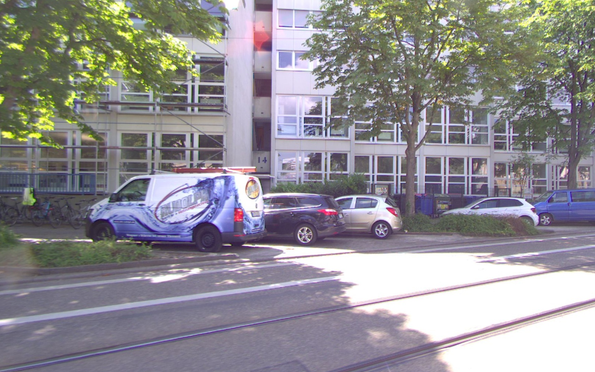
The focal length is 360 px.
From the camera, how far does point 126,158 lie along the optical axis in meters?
18.0

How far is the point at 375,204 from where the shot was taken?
12.2 meters

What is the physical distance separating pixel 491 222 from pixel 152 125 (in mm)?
15595

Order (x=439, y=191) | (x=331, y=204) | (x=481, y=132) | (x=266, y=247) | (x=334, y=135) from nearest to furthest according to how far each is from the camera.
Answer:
(x=266, y=247) → (x=331, y=204) → (x=439, y=191) → (x=334, y=135) → (x=481, y=132)

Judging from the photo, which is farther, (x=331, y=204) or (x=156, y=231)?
(x=331, y=204)

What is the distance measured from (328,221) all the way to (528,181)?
2822 cm

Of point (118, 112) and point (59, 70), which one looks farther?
point (118, 112)

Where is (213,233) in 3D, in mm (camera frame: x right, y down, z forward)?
(-2021, 1097, 9007)

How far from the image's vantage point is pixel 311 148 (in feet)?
82.5

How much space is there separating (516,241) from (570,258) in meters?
3.17

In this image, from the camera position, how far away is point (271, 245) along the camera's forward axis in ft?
33.1

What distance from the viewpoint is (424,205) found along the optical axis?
21.1m

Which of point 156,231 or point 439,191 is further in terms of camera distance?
point 439,191

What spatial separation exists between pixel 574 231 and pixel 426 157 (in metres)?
18.2

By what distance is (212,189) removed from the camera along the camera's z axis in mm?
9102

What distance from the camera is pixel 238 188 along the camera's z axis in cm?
911

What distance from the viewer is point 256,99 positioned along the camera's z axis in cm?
2585

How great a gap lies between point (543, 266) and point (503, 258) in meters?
0.93

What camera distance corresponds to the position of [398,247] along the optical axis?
9818mm

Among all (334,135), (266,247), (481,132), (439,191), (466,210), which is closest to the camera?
(266,247)

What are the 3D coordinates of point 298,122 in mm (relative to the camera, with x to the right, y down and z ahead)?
(68, -4229, 25176)

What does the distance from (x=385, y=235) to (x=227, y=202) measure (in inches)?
229

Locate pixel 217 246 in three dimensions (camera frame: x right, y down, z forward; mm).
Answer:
(-2023, 1482, 9397)
